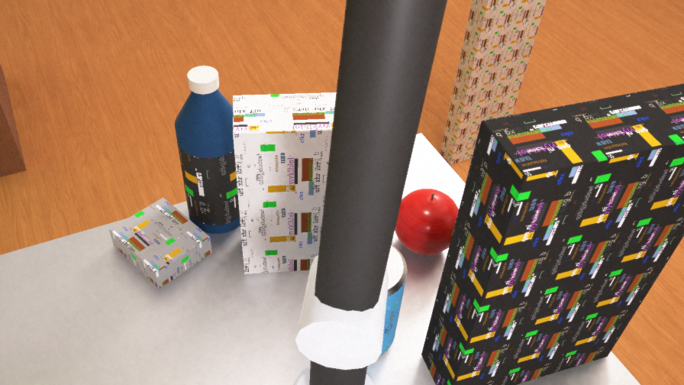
Check which of the point at <582, 266> and the bottle located at <208, 153> is farther from the camera. Tell me briefly.

Probably the bottle located at <208, 153>.

Check which of the point at <635, 96> and the box located at <161, 242> is farther from the camera. Tell me briefly.

Probably the box located at <161, 242>.

Check which of the point at <39, 183> and the point at <243, 82> is farther from the camera. Tell me briefly.

Probably the point at <243, 82>.

Check which of the point at <631, 292> and the point at <59, 182> is farther from the camera. Tell me briefly.

Probably the point at <59, 182>.

What's the distance from my viewpoint to the point at <118, 189>? In mm, please. Roughly is fine. Tell me briefly.

Roughly 2105 millimetres from the viewpoint.

